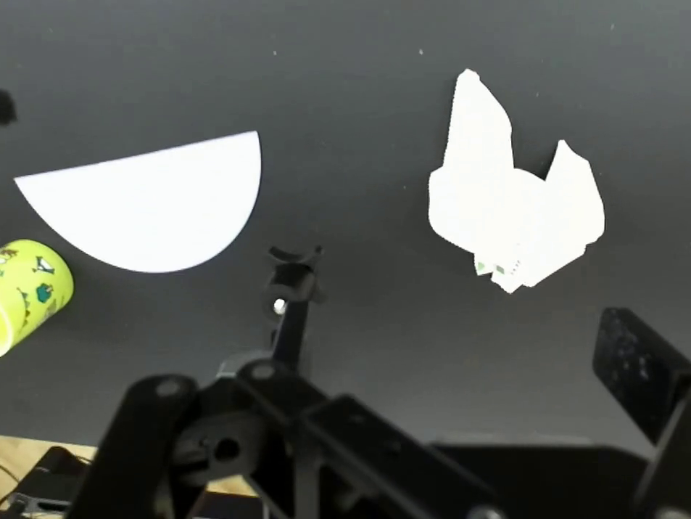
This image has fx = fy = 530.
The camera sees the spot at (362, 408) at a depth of 10 centimetres.
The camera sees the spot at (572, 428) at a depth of 56 centimetres.
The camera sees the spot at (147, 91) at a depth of 48 centimetres.
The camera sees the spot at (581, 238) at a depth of 47 centimetres.
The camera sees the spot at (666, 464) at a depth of 8 centimetres.
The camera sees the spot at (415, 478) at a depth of 8 centimetres.
